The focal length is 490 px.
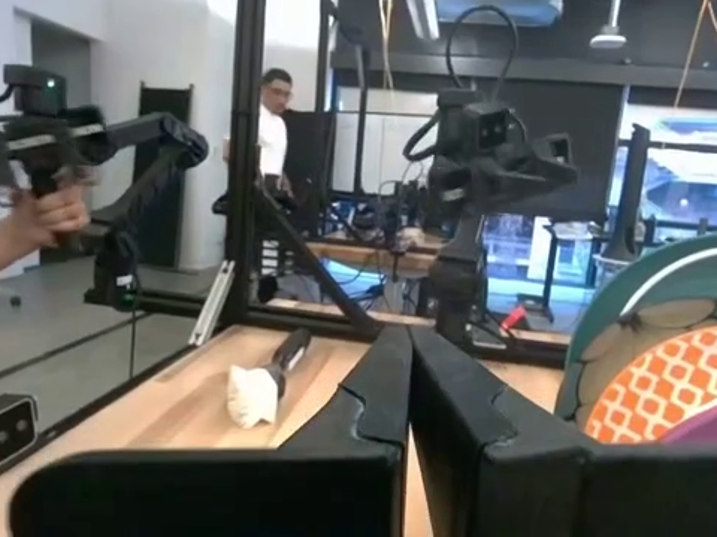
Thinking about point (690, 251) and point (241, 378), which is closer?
point (690, 251)

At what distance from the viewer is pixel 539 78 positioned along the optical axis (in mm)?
4713

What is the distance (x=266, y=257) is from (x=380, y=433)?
818 mm

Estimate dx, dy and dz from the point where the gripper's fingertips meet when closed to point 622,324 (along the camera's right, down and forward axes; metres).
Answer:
(0.191, 0.026, 0.261)

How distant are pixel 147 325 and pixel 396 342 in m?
0.78

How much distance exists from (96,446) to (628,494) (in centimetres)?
50.9

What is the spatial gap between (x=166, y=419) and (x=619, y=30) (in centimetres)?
530.3

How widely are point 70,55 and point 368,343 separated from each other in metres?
5.05

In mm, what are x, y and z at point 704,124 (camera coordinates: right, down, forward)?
(3017, -1257, 4086)

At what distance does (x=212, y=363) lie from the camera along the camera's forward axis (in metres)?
0.66

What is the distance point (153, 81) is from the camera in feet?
15.13

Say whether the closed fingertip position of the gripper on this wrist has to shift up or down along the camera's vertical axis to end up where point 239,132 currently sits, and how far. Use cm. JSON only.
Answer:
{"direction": "up", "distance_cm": 23.4}

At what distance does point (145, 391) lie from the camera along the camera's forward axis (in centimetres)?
56.1

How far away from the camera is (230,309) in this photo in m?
0.82

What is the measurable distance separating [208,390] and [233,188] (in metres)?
0.34

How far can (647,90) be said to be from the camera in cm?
438.0

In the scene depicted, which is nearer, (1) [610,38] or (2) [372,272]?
(2) [372,272]

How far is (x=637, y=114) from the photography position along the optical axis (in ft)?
14.48

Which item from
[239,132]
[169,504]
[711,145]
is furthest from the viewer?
[711,145]

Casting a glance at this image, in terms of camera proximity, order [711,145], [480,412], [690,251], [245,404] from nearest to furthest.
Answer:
[480,412]
[690,251]
[245,404]
[711,145]

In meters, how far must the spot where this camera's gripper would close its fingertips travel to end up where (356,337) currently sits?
0.70

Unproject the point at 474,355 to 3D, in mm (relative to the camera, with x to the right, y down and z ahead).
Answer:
(181, 136, 754)

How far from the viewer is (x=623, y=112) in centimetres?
446.5

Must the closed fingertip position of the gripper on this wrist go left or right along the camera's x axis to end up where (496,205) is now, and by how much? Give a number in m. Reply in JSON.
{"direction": "right", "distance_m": 0.134}

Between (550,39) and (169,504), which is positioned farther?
(550,39)

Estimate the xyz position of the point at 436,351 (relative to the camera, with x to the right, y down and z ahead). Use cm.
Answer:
(1.5, 1.5, 9.0)

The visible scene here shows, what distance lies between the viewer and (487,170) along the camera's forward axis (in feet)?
1.68
